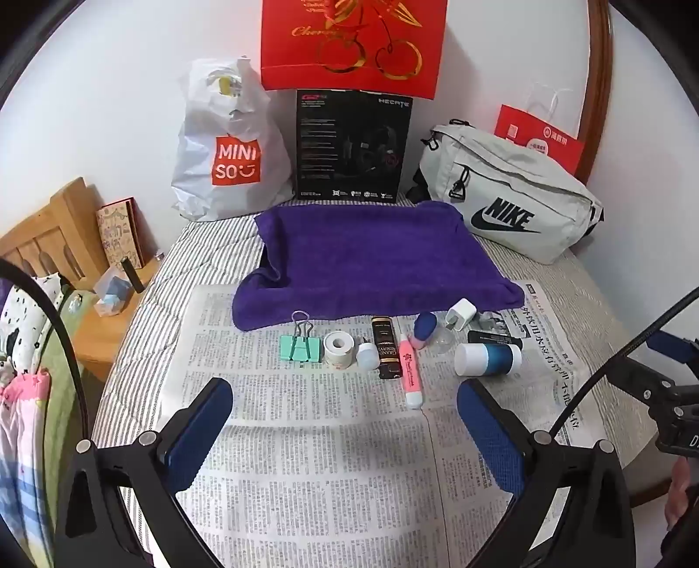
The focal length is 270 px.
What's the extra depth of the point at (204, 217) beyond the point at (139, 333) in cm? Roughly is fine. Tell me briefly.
by 17 cm

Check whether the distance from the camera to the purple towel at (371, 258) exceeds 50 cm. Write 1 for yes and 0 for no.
0

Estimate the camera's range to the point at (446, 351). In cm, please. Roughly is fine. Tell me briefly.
Looks like 30 cm.

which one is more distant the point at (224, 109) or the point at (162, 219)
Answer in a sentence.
I think the point at (162, 219).

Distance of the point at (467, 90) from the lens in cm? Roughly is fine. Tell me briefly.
About 41 cm.

